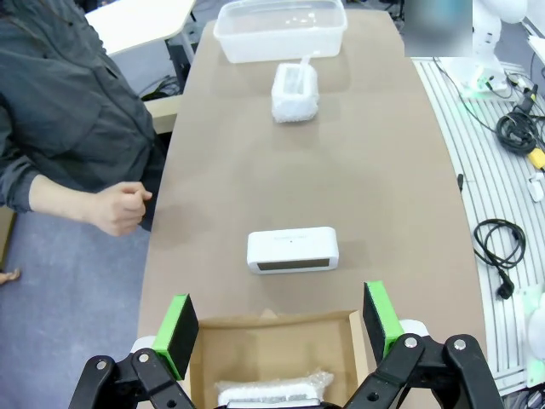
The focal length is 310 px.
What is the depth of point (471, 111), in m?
0.771
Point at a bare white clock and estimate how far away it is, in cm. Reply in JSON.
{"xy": [291, 250], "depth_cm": 44.2}
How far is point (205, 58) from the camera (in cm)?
78.5
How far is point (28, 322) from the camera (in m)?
1.454
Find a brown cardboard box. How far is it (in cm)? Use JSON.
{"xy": [217, 351], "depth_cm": 45.6}
